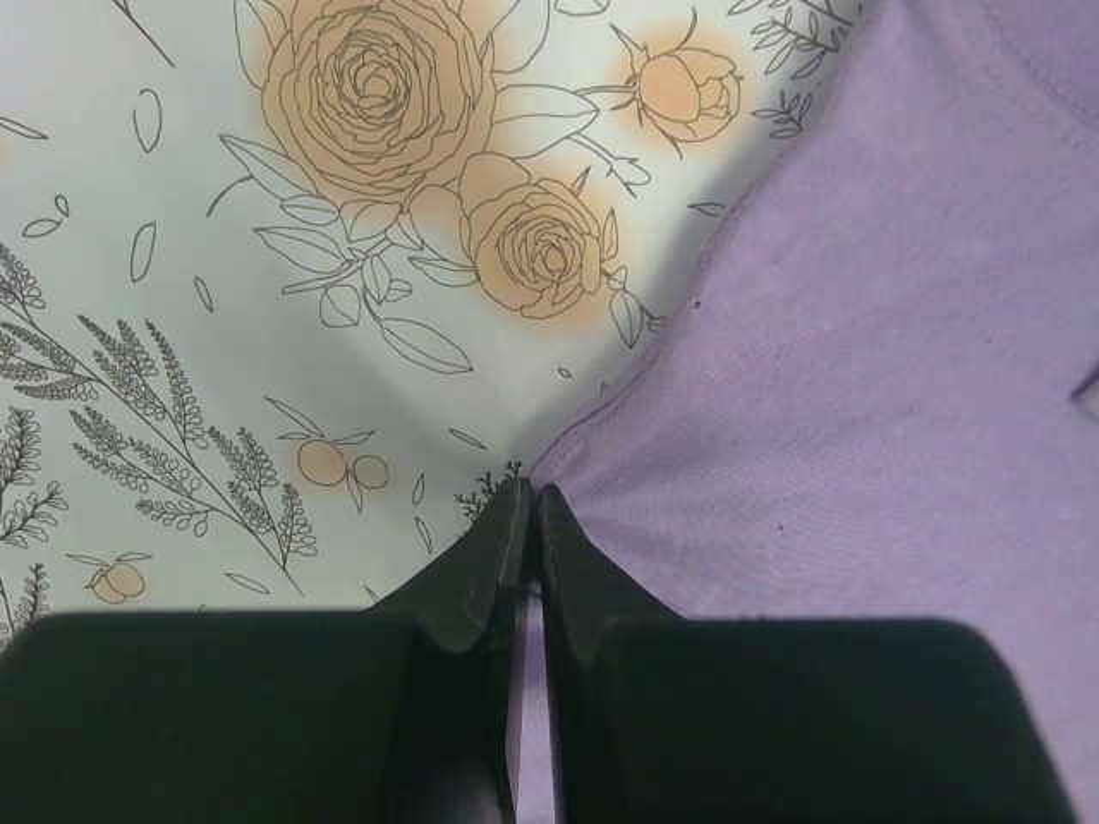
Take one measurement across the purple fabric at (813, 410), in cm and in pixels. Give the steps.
Real size ≈ 10.7 cm
Edges: (600, 410), (1082, 410)
Apparent size = 1082 − 600 = 482 px
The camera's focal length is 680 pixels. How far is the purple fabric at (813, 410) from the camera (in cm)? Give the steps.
Depth = focal length × real size / apparent size = 680 × 10.7 / 482 = 15.1 cm
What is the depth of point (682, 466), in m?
0.148
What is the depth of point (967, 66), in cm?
12.0
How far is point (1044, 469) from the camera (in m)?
0.153
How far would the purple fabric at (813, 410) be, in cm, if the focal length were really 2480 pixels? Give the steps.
Depth = focal length × real size / apparent size = 2480 × 10.7 / 482 = 55.1 cm
